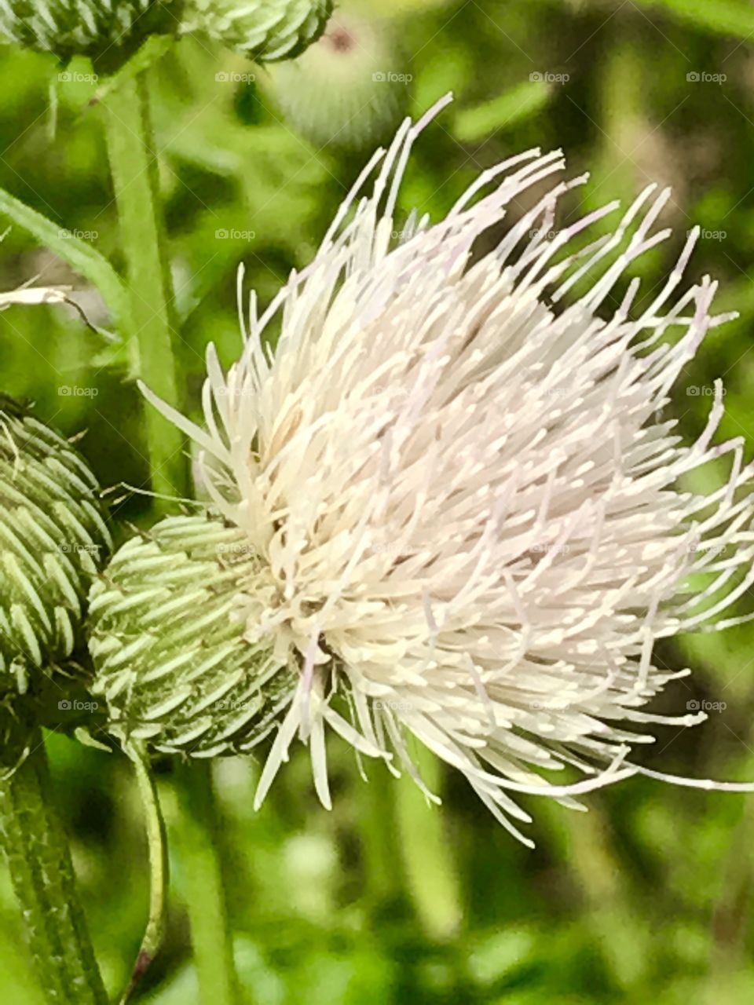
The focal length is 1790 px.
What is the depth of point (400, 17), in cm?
17.4
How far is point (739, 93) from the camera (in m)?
0.183
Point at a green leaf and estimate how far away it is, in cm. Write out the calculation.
Pixel: (503, 111)
Endpoints: (455, 133), (552, 86)
Apparent span = √((552 − 455)² + (133 − 86)²) = 108 px
Actual span ≈ 1.1 cm
Depth = focal length × actual span ÷ apparent span = 1790 × 1.1 ÷ 108 = 18.2 cm
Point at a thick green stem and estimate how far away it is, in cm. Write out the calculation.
Pixel: (166, 480)
Endpoints: (124, 79), (215, 1001)
Apparent span = √((215 − 124)² + (1001 − 79)²) = 926 px
Actual span ≈ 8.6 cm
Depth = focal length × actual span ÷ apparent span = 1790 × 8.6 ÷ 926 = 16.6 cm
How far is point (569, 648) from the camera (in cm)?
15.2
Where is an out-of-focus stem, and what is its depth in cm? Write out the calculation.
Pixel: (428, 853)
Endpoints: (412, 747), (442, 939)
Apparent span = √((442 − 412)² + (939 − 747)²) = 194 px
Actual span ≈ 1.9 cm
Depth = focal length × actual span ÷ apparent span = 1790 × 1.9 ÷ 194 = 17.5 cm
